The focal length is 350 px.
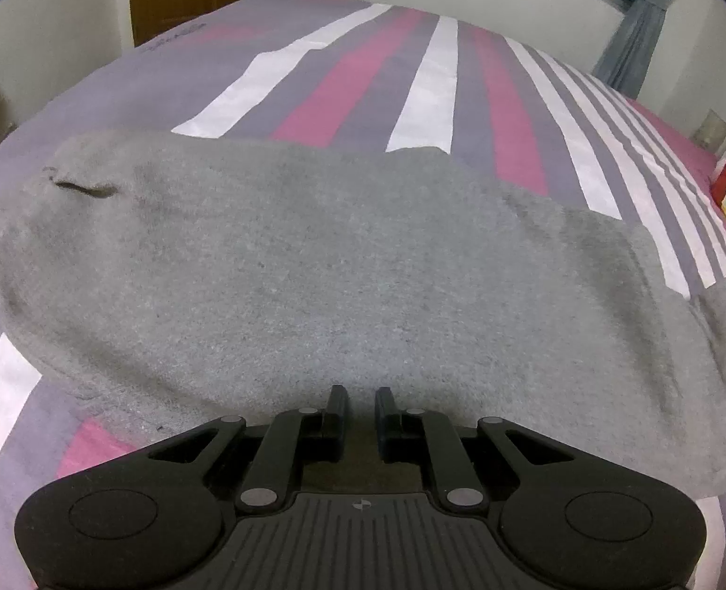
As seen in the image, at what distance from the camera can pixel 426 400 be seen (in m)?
0.153

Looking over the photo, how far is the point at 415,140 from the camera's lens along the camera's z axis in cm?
29.1

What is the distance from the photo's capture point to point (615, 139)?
453mm

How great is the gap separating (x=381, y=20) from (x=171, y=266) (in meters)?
0.791

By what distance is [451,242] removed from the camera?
0.690ft

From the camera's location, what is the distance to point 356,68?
38.1 cm

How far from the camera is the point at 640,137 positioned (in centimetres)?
52.3

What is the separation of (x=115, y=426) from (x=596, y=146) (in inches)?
24.08

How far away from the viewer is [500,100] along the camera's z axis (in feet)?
1.321

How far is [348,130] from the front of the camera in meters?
0.285

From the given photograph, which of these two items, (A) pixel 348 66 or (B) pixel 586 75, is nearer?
(A) pixel 348 66

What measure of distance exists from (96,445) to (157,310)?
7.6 cm

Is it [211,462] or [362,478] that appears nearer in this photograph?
[211,462]

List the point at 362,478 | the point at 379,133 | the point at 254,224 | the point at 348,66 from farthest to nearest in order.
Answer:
the point at 348,66 > the point at 379,133 > the point at 254,224 > the point at 362,478

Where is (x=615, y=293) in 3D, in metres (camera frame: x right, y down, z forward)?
(0.193, -0.003, 0.215)

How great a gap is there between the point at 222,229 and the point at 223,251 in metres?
0.015

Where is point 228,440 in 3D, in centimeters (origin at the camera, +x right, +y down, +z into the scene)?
(-3.4, 3.7, 7.8)

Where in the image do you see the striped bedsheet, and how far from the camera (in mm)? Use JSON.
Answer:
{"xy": [363, 80], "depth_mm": 358}
